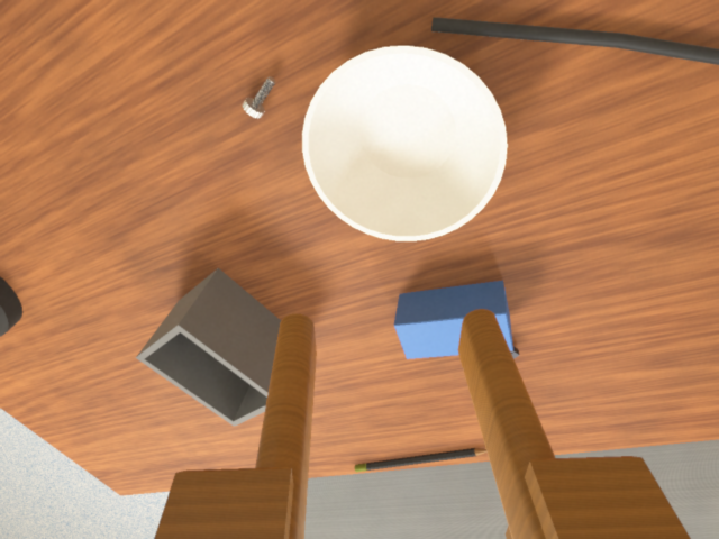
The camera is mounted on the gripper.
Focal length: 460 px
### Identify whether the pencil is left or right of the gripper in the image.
right

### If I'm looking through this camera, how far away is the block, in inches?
approximately 11.4 inches

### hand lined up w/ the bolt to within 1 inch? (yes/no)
no

